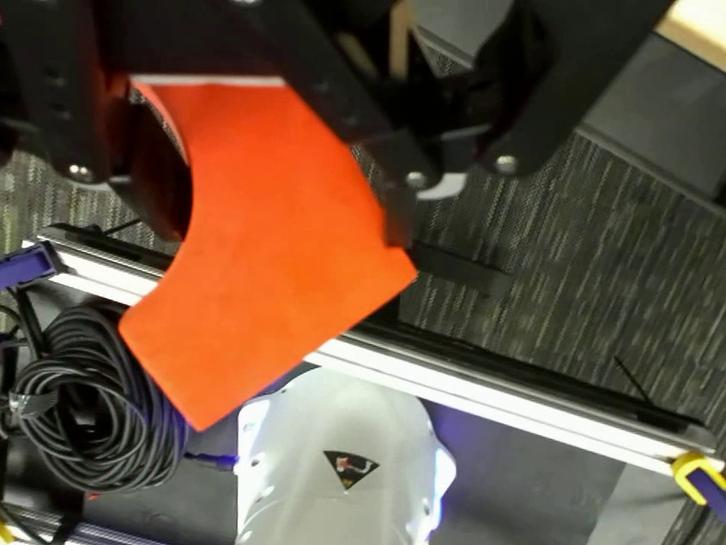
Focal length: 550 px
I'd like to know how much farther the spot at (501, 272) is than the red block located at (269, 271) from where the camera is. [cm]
117.7 cm
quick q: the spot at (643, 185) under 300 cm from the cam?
yes
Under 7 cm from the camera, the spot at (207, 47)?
no
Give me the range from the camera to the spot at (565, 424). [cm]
43.5 cm
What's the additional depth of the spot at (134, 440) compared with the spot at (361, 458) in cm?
6.4 cm
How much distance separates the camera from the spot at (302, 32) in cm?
7.4 cm
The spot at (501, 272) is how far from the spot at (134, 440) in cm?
103.2 cm
